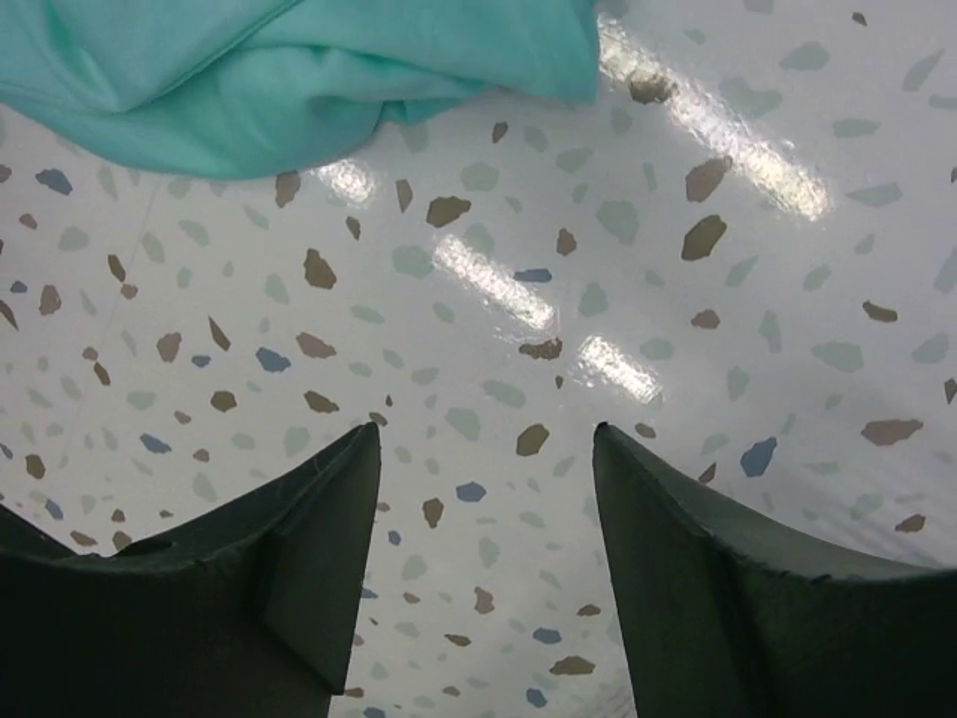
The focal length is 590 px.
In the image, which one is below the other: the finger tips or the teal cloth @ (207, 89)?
the finger tips
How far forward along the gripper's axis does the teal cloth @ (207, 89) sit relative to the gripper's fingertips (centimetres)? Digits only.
13.0
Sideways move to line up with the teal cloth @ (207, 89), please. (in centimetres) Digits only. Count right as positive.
-10.1
